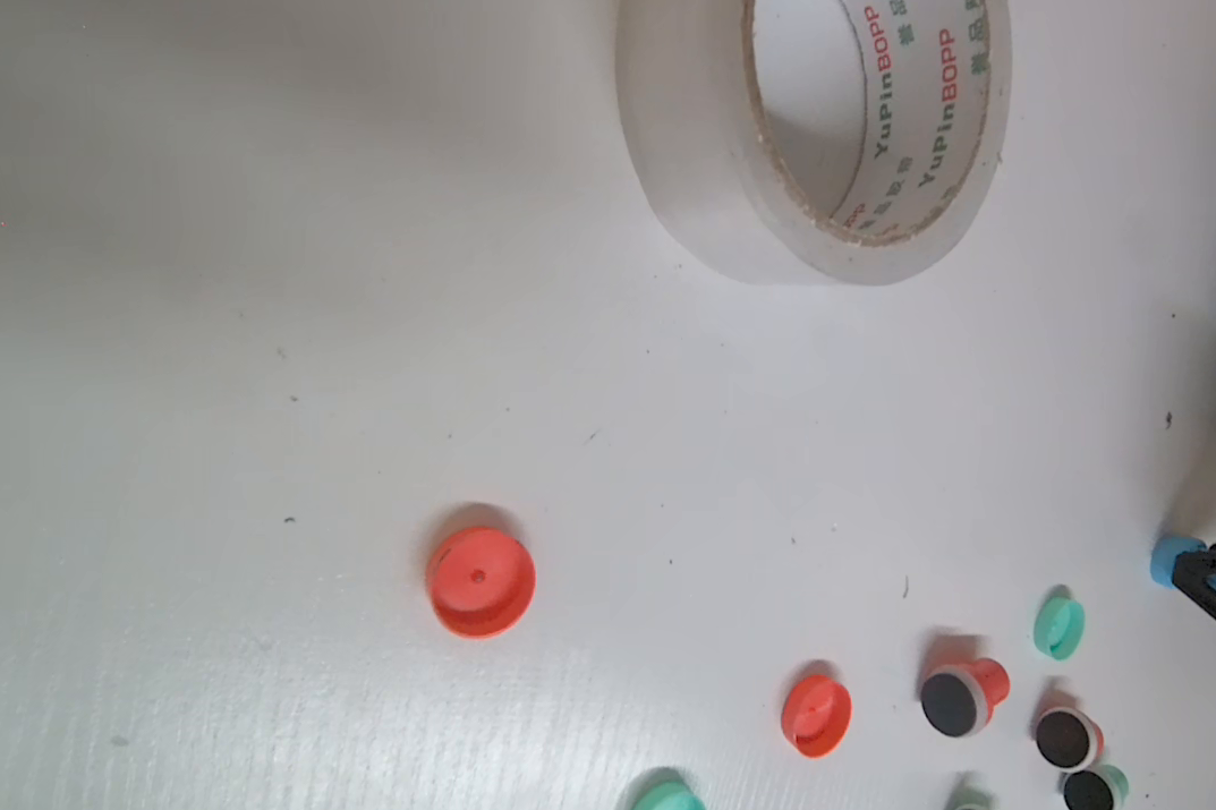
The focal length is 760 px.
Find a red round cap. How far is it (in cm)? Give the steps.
Location: (481, 574)
Opposite edges: (481, 527), (481, 637)
Span in the image = 637 - 527 = 110 px
Actual span ≈ 2.7 cm
Distance from the camera = focal length * actual span / span in the image = 760 * 2.7 / 110 = 18.7 cm
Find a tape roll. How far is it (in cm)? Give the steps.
Location: (813, 17)
Opposite edges: (621, 39), (1009, 39)
Span in the image = 1009 - 621 = 388 px
Actual span ≈ 10.2 cm
Distance from the camera = focal length * actual span / span in the image = 760 * 10.2 / 388 = 20.0 cm
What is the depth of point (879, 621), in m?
0.283
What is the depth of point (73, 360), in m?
0.147
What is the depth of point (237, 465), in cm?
16.5
